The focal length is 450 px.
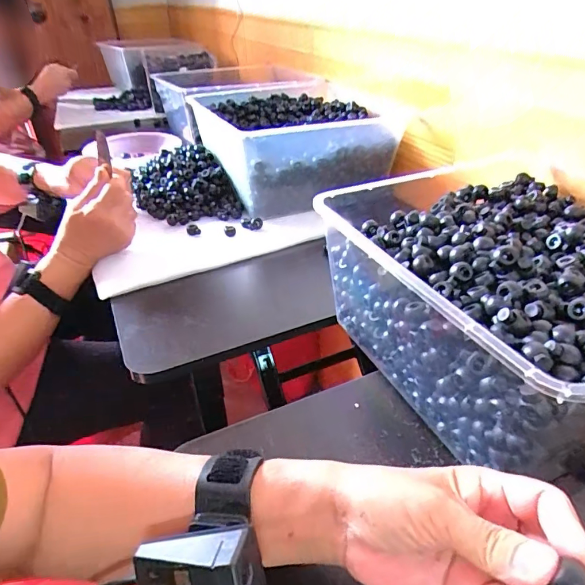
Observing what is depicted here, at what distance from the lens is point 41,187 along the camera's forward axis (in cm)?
73.1

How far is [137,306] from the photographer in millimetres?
545

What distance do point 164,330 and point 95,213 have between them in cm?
19.2

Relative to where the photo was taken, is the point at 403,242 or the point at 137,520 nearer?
the point at 137,520

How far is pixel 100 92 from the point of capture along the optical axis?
1375 mm

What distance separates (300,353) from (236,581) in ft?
1.93

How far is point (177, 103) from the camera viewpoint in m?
1.07

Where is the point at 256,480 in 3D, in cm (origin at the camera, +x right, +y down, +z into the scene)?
(-2.2, 11.5, 27.3)

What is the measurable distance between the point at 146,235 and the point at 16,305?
0.20m

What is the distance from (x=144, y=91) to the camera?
4.391 ft

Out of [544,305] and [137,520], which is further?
[544,305]

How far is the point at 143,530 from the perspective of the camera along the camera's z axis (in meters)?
0.27

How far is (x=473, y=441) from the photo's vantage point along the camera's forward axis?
0.33 meters

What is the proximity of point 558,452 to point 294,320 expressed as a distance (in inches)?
11.03

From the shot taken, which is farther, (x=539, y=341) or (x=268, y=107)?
(x=268, y=107)

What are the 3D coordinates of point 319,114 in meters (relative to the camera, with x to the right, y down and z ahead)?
(0.050, -0.330, 0.828)

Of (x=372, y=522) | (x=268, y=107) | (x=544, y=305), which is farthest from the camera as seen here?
(x=268, y=107)

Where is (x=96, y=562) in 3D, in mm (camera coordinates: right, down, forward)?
(-120, 165, 273)

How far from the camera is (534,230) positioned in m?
0.44

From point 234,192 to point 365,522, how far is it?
58.2cm

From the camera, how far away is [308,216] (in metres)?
0.73

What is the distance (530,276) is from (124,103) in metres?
1.34

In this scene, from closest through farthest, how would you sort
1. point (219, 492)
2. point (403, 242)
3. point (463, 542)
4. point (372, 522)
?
point (463, 542) < point (372, 522) < point (219, 492) < point (403, 242)
